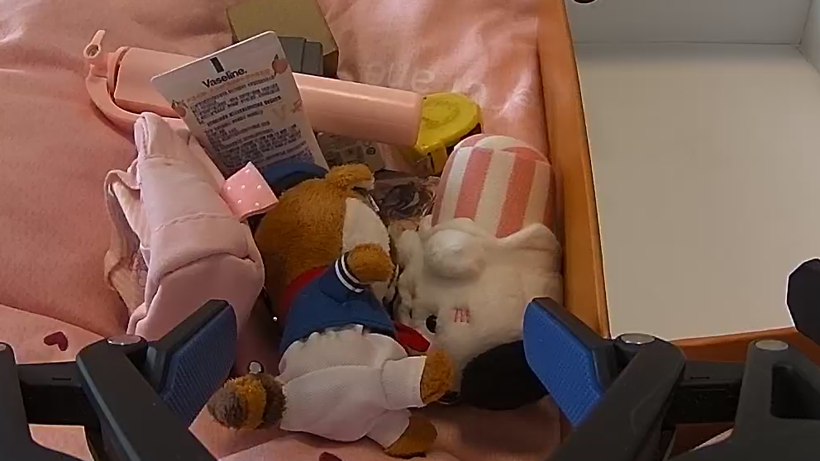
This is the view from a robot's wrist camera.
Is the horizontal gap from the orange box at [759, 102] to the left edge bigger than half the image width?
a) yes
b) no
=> a
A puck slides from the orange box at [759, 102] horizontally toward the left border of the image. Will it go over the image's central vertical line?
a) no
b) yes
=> b
